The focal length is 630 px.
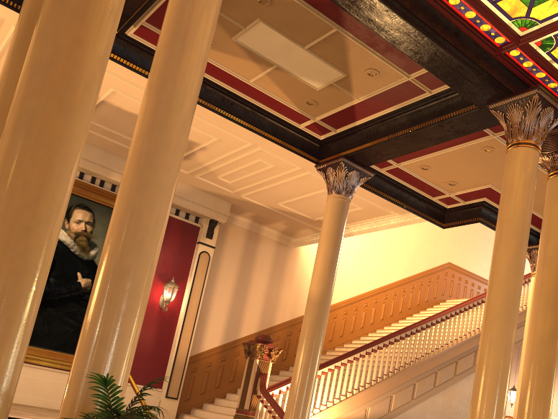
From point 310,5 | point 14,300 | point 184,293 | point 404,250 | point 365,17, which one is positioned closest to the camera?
point 14,300

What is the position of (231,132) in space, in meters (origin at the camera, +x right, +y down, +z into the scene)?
(-0.76, -1.19, 10.33)

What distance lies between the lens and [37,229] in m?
2.91

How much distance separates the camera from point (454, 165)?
31.2ft

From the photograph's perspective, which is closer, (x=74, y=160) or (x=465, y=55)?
(x=74, y=160)

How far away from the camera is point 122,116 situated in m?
10.7

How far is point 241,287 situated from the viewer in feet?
46.2

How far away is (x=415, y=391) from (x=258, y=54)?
7.02 meters

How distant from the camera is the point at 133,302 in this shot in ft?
13.0

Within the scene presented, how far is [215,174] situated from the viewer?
12214 mm

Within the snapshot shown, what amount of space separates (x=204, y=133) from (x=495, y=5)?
547 centimetres

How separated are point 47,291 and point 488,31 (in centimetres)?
862

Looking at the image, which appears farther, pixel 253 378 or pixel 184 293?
pixel 184 293

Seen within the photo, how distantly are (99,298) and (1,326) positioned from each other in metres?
1.19

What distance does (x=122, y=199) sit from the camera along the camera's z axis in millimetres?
4151

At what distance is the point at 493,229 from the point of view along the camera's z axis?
10.8 metres

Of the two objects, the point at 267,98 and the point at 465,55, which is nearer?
the point at 465,55

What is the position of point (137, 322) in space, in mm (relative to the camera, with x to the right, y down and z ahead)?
(-887, 713, 3969)

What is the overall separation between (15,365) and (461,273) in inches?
673

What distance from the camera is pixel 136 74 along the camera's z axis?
30.4 ft

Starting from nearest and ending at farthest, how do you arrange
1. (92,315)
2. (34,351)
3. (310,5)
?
1. (92,315)
2. (310,5)
3. (34,351)

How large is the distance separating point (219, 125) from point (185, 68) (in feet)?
19.0

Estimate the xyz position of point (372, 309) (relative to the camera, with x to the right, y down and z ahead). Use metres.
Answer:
(2.49, 2.63, 16.19)
